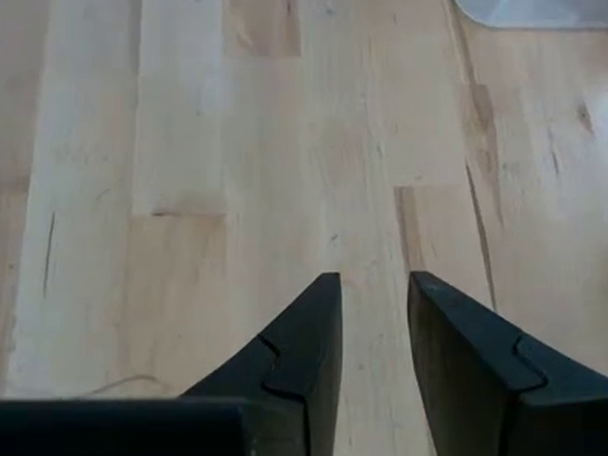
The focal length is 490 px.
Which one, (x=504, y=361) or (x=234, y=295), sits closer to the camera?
(x=504, y=361)

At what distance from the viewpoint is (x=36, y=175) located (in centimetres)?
24.0

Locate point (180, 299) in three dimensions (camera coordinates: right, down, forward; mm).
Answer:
(-56, 33, 230)

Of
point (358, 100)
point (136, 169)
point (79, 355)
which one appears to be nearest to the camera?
point (79, 355)

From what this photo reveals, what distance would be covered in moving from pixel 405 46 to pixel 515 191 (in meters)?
0.108

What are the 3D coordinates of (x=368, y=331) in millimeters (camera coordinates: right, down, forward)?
(31, 49, 234)

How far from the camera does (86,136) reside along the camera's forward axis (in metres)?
0.248

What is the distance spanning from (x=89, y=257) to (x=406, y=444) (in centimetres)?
16.8

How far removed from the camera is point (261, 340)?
0.074 m

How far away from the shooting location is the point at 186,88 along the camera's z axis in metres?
0.263

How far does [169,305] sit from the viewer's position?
22.9cm

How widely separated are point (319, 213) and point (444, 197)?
6.9cm

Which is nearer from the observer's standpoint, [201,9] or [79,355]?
[79,355]

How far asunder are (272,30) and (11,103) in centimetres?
14.0

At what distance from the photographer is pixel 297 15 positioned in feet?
0.936

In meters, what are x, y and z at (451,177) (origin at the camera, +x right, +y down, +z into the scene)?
(0.081, -0.028, 0.264)

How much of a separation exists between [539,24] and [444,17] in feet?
0.213

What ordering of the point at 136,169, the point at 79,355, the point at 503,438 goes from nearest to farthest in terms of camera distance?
the point at 503,438, the point at 79,355, the point at 136,169

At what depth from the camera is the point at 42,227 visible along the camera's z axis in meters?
0.233

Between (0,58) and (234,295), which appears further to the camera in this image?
(0,58)

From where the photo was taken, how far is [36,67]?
0.257 m

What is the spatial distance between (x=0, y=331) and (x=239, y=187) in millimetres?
120

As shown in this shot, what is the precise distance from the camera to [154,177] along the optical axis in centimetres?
24.6
